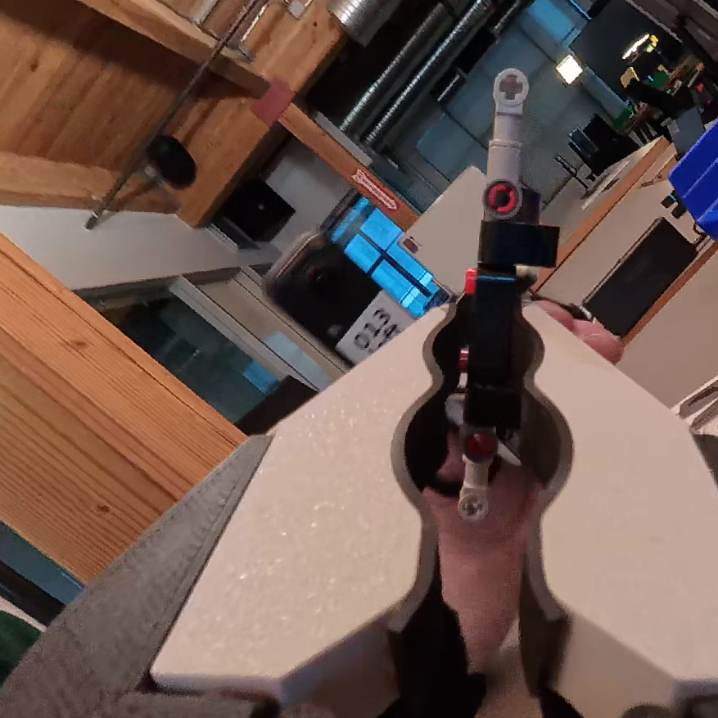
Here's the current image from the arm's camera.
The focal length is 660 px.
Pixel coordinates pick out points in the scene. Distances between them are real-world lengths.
The segment joining the point at (382, 598) and the point at (603, 651) has a length of 0.024 metres.
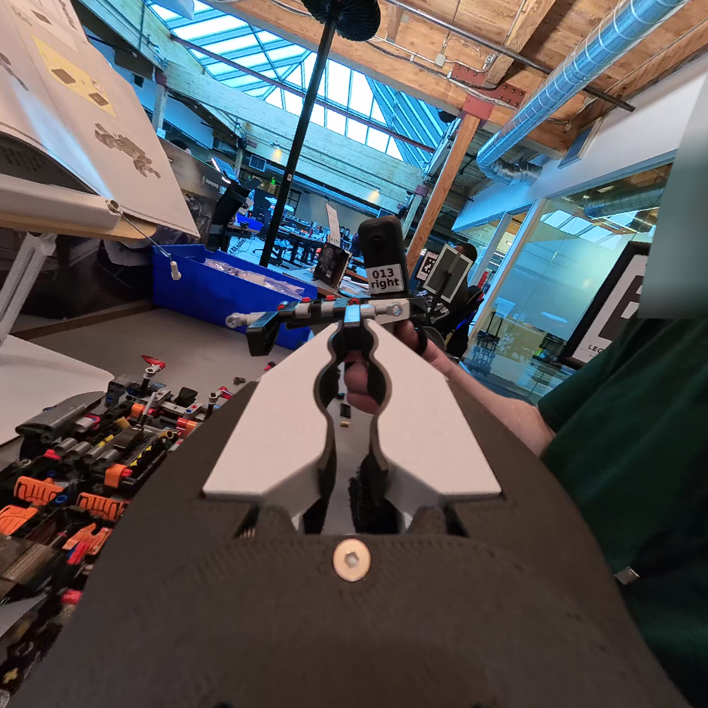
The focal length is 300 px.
The segment joining the point at (512, 256) and the point at (223, 379) has a length of 4.643 metres.
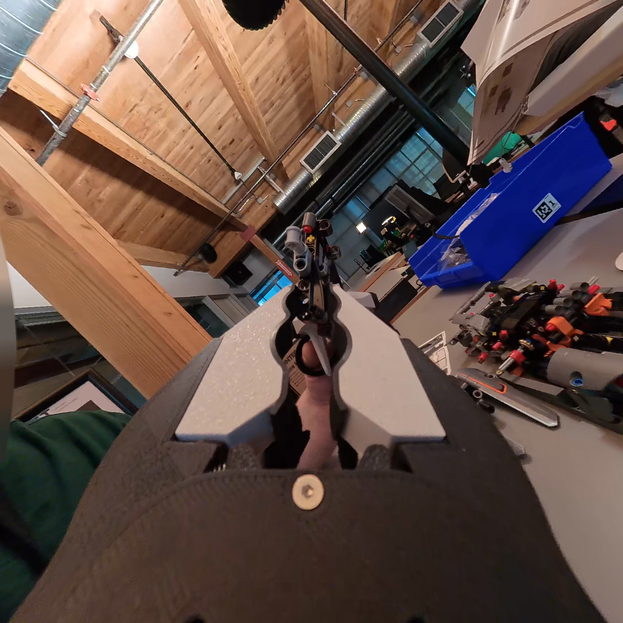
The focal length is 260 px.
The segment joining the point at (442, 251) and the point at (531, 154) has a length of 0.231 metres.
